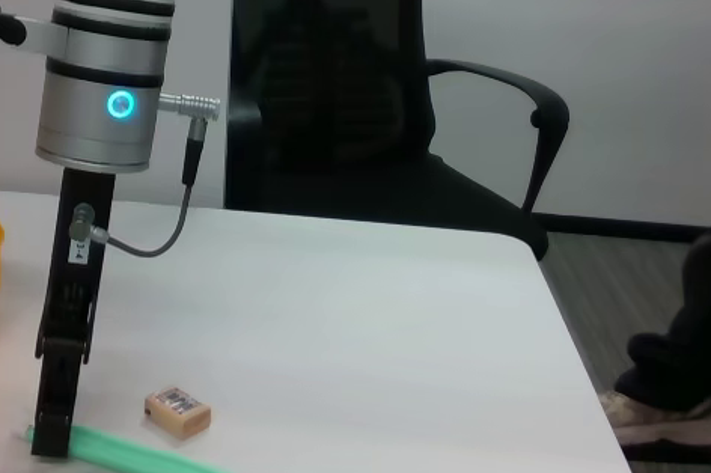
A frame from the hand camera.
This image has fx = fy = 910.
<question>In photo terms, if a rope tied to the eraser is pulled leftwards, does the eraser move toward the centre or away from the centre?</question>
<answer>away from the centre</answer>
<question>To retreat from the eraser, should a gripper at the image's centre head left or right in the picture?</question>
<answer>right</answer>
